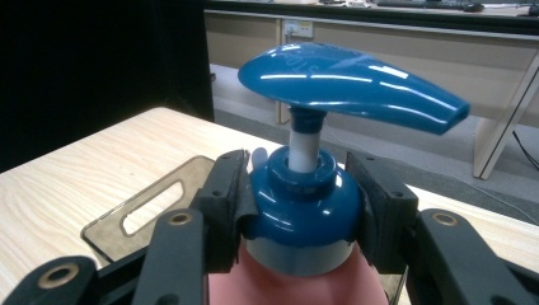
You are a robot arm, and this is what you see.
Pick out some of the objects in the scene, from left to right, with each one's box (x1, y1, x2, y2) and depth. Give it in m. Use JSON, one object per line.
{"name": "long office desk", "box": [0, 108, 539, 300], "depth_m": 0.396}
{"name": "translucent brown plastic tray", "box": [81, 156, 214, 262], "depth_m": 0.275}
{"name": "long office desk", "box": [205, 1, 539, 179], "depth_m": 1.219}
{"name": "white power outlet", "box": [283, 20, 314, 38], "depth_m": 1.564}

